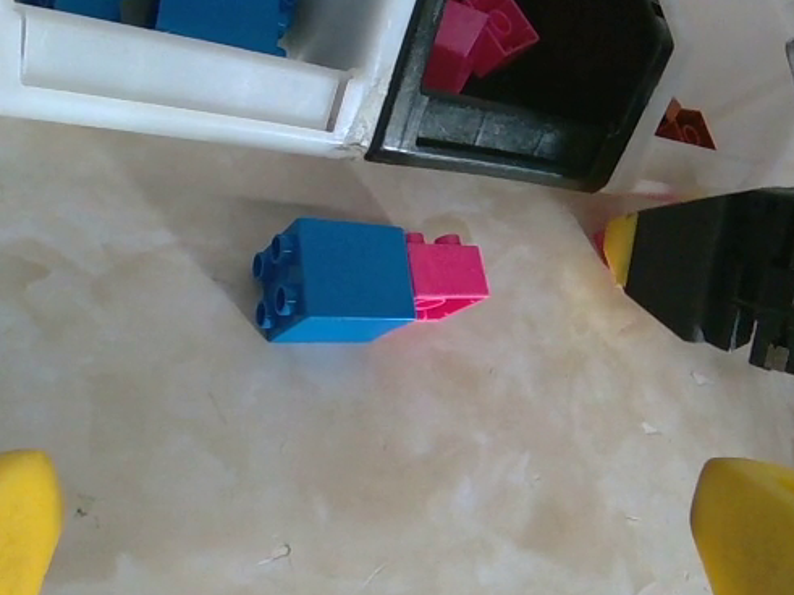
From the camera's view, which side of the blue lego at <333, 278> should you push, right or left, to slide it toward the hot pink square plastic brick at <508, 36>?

left

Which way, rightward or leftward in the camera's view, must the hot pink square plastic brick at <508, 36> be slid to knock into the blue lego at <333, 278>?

leftward

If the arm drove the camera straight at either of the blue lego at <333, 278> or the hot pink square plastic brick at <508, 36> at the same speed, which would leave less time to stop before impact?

the blue lego

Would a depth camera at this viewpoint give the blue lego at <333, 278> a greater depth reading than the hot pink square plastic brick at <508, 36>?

no

